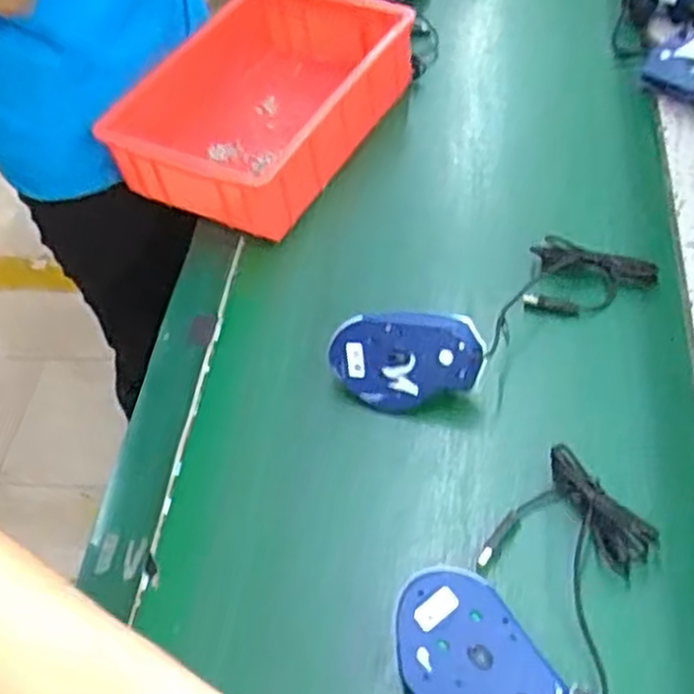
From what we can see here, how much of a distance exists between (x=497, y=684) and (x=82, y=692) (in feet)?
0.80

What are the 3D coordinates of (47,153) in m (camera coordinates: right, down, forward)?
(-0.287, -0.186, 0.775)

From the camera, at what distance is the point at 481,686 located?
45.4cm

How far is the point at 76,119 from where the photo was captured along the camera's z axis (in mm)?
740

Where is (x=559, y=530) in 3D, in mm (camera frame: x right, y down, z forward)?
(148, 128, 539)

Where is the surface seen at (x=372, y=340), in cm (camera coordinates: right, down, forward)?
(2.0, -0.5, 60.7)

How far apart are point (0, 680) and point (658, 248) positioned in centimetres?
59.0

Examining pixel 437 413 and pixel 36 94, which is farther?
pixel 36 94

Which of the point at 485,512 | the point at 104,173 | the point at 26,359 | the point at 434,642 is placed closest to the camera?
the point at 434,642

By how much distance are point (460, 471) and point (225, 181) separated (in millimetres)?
327

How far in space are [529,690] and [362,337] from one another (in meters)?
0.28

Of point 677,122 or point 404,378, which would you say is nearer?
point 404,378

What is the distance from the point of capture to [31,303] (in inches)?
69.31

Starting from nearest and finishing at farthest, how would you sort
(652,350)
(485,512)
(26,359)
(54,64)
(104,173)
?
(485,512)
(652,350)
(54,64)
(104,173)
(26,359)

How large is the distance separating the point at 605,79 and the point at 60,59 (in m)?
0.55

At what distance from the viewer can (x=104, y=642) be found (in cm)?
32.6

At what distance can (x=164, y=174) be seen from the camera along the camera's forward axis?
72.7 centimetres

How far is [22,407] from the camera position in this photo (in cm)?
168.7

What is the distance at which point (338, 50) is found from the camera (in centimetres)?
90.9

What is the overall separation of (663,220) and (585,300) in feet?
0.41

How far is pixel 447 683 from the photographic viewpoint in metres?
0.46

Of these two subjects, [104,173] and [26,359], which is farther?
[26,359]

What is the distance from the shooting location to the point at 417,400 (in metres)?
0.62
